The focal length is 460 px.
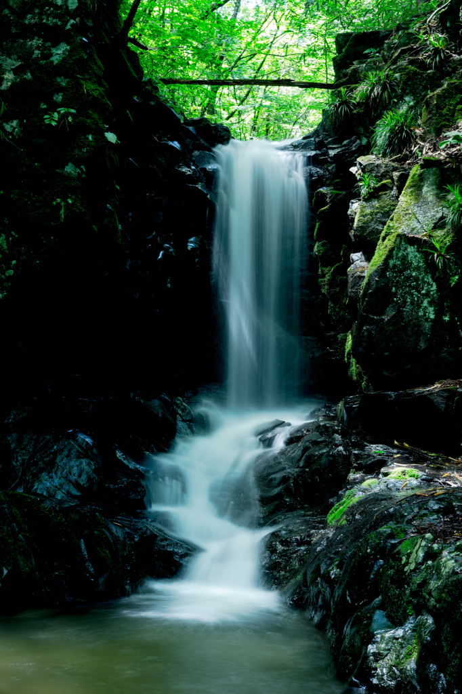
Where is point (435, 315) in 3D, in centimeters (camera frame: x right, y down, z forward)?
(265, -41, 595)

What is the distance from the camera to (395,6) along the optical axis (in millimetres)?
10672

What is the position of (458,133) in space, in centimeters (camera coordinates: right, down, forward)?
(335, -314, 673)

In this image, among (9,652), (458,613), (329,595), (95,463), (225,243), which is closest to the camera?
(458,613)

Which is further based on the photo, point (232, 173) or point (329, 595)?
point (232, 173)

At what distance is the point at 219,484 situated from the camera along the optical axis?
23.9ft

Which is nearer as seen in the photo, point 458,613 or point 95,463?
point 458,613

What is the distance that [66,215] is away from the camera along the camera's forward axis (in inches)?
218

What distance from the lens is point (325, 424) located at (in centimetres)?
710

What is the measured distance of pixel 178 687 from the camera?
8.70ft

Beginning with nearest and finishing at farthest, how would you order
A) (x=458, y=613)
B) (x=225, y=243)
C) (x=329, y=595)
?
(x=458, y=613) → (x=329, y=595) → (x=225, y=243)

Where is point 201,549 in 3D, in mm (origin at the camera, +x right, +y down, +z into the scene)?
(-365, 2506, 5688)

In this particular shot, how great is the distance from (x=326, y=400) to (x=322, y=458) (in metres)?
4.32

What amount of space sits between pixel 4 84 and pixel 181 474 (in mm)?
5913

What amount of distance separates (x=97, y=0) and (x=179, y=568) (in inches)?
307

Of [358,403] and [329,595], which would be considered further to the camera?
[358,403]

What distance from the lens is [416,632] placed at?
98.3 inches

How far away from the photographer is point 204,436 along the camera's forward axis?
29.2 feet

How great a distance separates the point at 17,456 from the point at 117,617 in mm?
2789

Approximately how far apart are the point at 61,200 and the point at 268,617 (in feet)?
16.5

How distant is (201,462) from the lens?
7938 millimetres

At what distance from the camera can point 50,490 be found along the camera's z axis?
556cm

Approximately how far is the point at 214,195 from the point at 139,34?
377 cm
